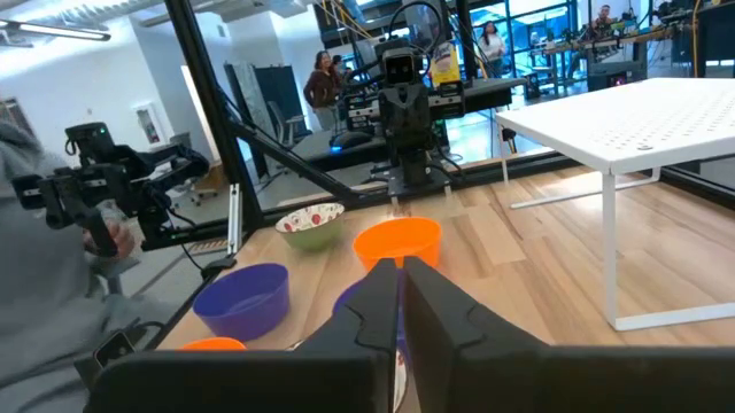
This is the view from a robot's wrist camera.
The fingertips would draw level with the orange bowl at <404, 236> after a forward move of 388 millimeters.
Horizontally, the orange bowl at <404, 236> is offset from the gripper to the right.
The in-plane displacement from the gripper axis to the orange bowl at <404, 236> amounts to 43 millimeters right and 166 millimeters down.
